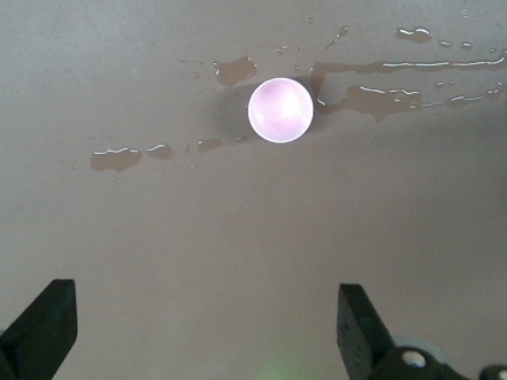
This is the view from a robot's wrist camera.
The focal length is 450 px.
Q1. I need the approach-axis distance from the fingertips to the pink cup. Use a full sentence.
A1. Only counting the approach direction, the pink cup is forward of the fingertip plane by 385 millimeters.

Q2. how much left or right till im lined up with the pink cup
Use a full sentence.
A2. The side offset from the fingertips to the pink cup works out to 63 millimeters to the right.

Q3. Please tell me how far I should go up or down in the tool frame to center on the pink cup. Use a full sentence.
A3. Aligning the fingers with the pink cup, as seen in the wrist camera, takes a vertical move of 69 millimeters up.

